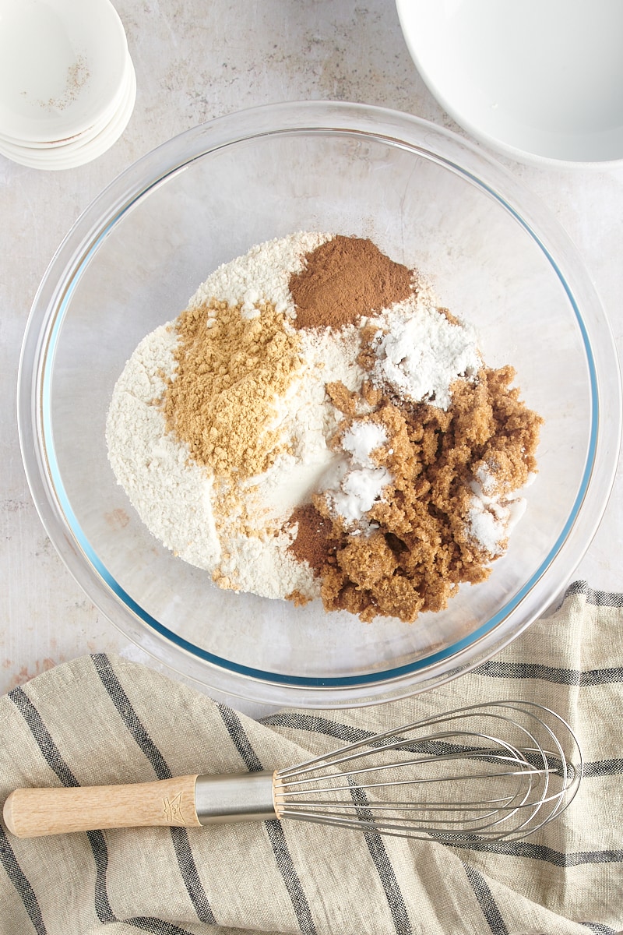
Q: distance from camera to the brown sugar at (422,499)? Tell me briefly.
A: Roughly 0.399 metres from the viewpoint.
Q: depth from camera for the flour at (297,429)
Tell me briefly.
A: That's 0.399 metres.
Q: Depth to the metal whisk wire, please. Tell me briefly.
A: Somewhere near 0.438 metres.
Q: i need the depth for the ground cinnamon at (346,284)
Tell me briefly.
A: That's 0.404 metres.
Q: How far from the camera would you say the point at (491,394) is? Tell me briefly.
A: The camera is 0.401 metres from the point at (491,394).
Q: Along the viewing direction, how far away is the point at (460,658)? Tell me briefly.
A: The camera is 0.419 metres from the point at (460,658).
